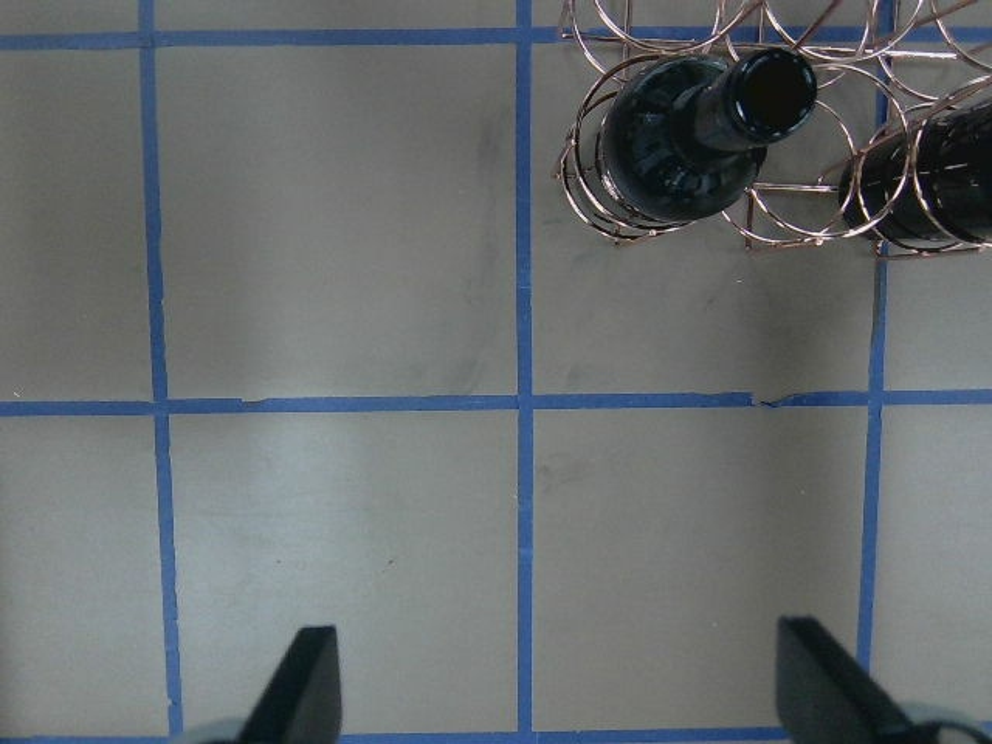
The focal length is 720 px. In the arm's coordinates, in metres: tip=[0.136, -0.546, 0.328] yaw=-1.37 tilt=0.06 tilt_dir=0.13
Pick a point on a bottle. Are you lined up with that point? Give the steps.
Bottle: at (690, 127)
Where the gripper would land: (517, 443)
Gap right in the picture ≈ 0.062 m
Gap up in the picture ≈ 0.146 m
Picture right, in the arm's axes = (cos(yaw), sin(yaw)) = (cos(-1.37), sin(-1.37)) = (0.199, -0.980)
Picture up, in the arm's axes = (-sin(yaw), cos(yaw)) = (0.980, 0.199)
Move = gap right × picture right + gap up × picture up = 0.062 × (0.199, -0.980) + 0.146 × (0.980, 0.199) = (0.155, -0.032) m
New position = tip + move = (0.136, -0.546) + (0.155, -0.032) = (0.291, -0.578) m
Length of the move = √(0.155² + (-0.032)²) = 0.158 m
Lined up (within 0.02 m)? 0.158 ≥ 0.02, so no
